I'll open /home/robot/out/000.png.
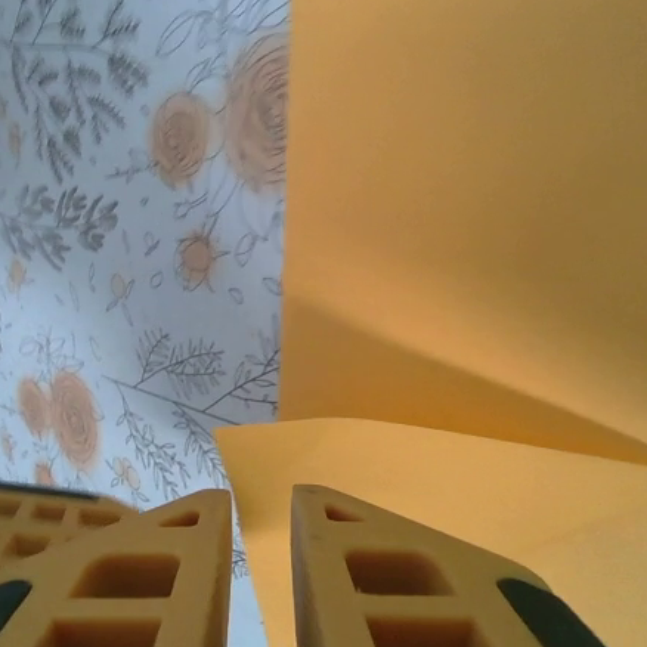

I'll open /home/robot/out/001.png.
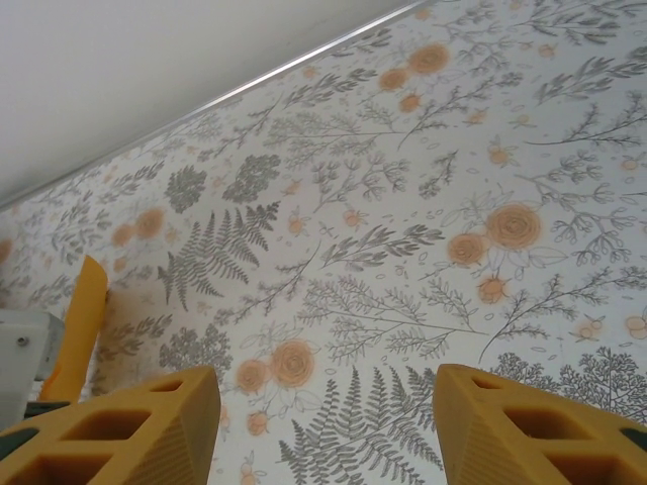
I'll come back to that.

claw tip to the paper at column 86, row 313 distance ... 38.8 cm
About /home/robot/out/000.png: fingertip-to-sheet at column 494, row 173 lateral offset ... 4.7 cm right
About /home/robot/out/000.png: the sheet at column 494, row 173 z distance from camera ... 11.7 cm
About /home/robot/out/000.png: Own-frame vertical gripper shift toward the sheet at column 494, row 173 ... Up
